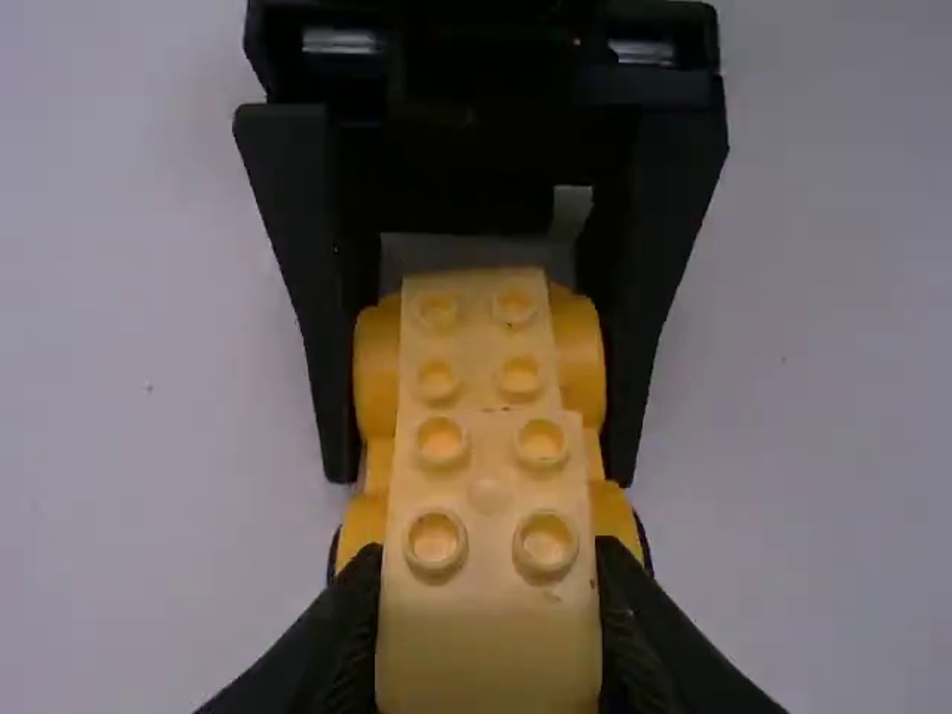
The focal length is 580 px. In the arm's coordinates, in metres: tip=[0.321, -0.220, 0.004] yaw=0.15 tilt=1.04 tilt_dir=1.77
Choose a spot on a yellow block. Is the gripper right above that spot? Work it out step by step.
Yellow block: pixel (491, 632)
Going straight down, the gripper lands at: (491, 573)
Offset right in the picture ≈ 0.000 m
Offset up in the picture ≈ -0.010 m
Picture right, in the arm's axes = (cos(yaw), sin(yaw)) = (cos(0.15), sin(0.15)) = (0.989, 0.149)
Picture up, in the arm's axes = (-sin(yaw), cos(yaw)) = (-0.149, 0.989)
Move = offset right * picture right + offset up * picture up = 0.000 * (0.989, 0.149) + (-0.010) * (-0.149, 0.989) = (0.001, -0.010) m
Goal = tip + move = (0.321, -0.220) + (0.001, -0.010) = (0.322, -0.230) m
Distance to move = sqrt(0.001^2 + (-0.010)^2) = 0.010 m
Lined up (within 0.02 m)? 0.010 < 0.02, so yes
